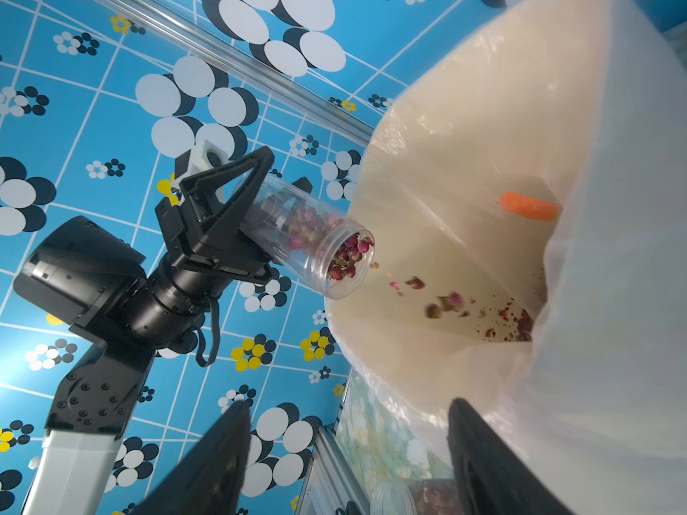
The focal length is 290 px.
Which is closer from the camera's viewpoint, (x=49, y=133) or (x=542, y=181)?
(x=542, y=181)

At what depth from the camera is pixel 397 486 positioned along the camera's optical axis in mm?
336

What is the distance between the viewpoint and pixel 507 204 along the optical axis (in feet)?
0.938

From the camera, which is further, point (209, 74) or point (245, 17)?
point (209, 74)

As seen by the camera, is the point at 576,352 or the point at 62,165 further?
the point at 62,165

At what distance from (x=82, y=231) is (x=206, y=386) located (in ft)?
1.689

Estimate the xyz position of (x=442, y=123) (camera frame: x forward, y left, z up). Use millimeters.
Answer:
(249, -86, 109)

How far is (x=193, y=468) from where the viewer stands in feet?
0.211

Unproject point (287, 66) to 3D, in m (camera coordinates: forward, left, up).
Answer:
(0.632, 0.123, 0.398)

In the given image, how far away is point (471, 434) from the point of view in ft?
0.258

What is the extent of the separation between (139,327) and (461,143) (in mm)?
327

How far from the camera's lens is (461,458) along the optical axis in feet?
0.278

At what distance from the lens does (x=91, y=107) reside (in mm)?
542

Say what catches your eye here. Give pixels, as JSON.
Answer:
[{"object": "clear jar", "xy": [314, 241]}]

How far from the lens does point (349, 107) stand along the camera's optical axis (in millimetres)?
698

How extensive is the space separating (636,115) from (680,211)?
1.31 inches

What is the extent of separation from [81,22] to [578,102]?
0.792 m

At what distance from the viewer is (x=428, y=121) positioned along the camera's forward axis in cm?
25.4
